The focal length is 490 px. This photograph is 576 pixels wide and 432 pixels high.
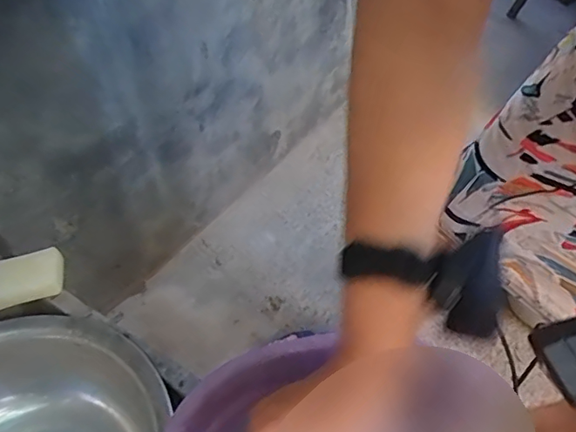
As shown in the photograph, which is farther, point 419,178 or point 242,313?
point 242,313

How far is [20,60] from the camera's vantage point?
717 mm

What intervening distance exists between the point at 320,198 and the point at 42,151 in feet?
2.397

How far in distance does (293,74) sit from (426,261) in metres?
1.127

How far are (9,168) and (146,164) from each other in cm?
29.8

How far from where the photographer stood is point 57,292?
0.657 meters

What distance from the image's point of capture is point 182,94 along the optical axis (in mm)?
1032

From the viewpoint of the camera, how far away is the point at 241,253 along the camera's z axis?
1226 mm

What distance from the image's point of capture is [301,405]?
439 mm

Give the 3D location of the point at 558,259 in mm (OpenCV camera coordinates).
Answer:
(297, 47, 543)

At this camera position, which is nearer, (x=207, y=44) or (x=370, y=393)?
(x=370, y=393)

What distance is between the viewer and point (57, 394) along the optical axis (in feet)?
2.057

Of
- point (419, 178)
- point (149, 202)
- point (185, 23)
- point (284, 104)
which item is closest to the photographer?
point (419, 178)

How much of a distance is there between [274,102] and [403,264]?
3.543 ft

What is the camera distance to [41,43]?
737mm

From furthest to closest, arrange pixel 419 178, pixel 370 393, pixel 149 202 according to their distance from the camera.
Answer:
pixel 149 202 → pixel 370 393 → pixel 419 178

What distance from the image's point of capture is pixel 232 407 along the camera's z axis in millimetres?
418

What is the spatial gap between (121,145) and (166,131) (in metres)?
0.111

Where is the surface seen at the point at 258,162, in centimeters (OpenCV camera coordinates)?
(-8.3, -15.0, 137.0)

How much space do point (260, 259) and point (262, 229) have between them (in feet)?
0.306

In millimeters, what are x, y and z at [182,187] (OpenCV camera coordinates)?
(-248, -67, 1149)

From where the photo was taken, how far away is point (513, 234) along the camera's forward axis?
56.6 centimetres
